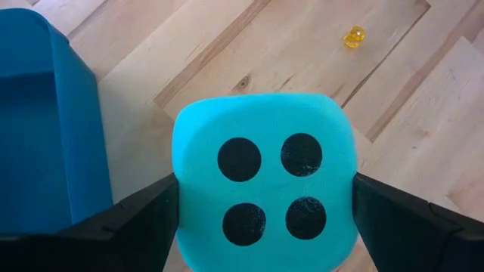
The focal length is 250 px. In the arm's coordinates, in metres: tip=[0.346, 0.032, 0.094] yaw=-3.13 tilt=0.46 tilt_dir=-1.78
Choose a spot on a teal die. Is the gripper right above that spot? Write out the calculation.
Teal die: at (265, 153)
Where the gripper would land: (266, 180)
Error right in the image ~ -0.003 m
Error up in the image ~ 0.012 m
Image right, in the arm's axes = (cos(yaw), sin(yaw)) = (cos(-3.13), sin(-3.13)) = (-1.000, -0.012)
Image up, in the arm's axes = (-sin(yaw), cos(yaw)) = (0.012, -1.000)
Move = error right * image right + error up * image up = -0.003 * (-1.000, -0.012) + 0.012 * (0.012, -1.000) = (0.003, -0.012) m
Goal = tip + move = (0.346, 0.032) + (0.003, -0.012) = (0.349, 0.020) m
Length of the move = sqrt(0.003**2 + (-0.012)**2) = 0.012 m
Lined up (within 0.02 m)? 0.012 < 0.02, so yes
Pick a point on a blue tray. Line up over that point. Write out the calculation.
Blue tray: at (54, 174)
Where the gripper would land: (266, 180)
Error right in the image ~ -0.157 m
Error up in the image ~ -0.001 m
Image right, in the arm's axes = (cos(yaw), sin(yaw)) = (cos(-3.13), sin(-3.13)) = (-1.000, -0.012)
Image up, in the arm's axes = (-sin(yaw), cos(yaw)) = (0.012, -1.000)
Move = error right * image right + error up * image up = -0.157 * (-1.000, -0.012) + (-0.001) * (0.012, -1.000) = (0.157, 0.003) m
Goal = tip + move = (0.346, 0.032) + (0.157, 0.003) = (0.503, 0.035) m
Length of the move = sqrt(0.157**2 + 0.003**2) = 0.157 m
Lined up already (within 0.02 m)? 0.157 >= 0.02, so no
